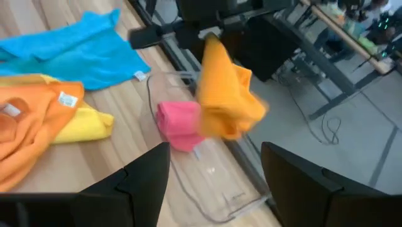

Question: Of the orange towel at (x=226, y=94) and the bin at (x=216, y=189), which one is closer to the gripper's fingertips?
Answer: the orange towel

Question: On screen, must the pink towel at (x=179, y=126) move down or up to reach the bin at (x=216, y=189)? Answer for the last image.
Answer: down

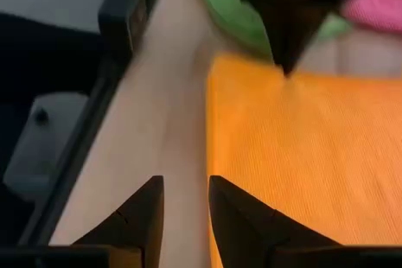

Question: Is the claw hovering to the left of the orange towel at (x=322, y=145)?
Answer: yes

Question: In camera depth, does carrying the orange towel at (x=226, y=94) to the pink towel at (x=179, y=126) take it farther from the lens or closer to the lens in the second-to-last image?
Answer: farther

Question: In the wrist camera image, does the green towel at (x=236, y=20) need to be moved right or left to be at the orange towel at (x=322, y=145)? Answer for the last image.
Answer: right

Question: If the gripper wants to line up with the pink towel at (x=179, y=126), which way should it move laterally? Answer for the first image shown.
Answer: left

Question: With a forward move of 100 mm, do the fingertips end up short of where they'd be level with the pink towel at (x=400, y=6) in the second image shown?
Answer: yes

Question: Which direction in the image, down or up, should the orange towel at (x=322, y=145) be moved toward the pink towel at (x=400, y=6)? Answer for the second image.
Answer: up

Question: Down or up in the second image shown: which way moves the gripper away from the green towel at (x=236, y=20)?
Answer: down

